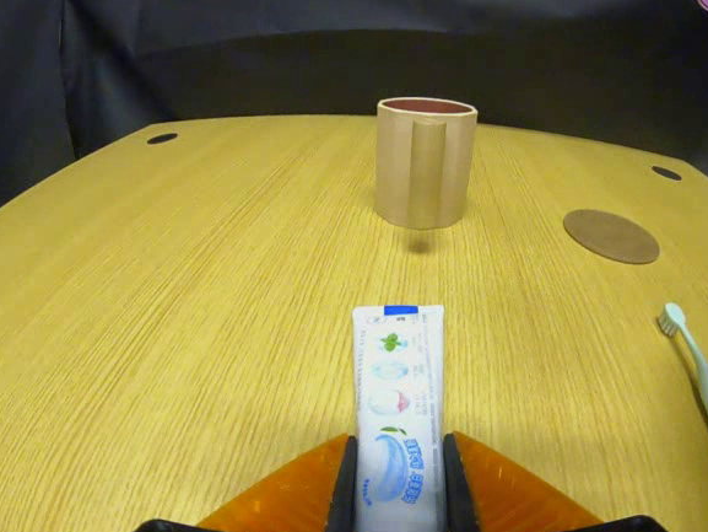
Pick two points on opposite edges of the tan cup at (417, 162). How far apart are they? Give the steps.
True size ≈ 6.9 cm
Edges: (377, 162), (470, 163)
Apparent size = √((470 − 377)² + (163 − 162)²) = 93 px
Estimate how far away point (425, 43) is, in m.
0.49
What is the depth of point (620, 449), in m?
0.15
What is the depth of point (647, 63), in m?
0.45
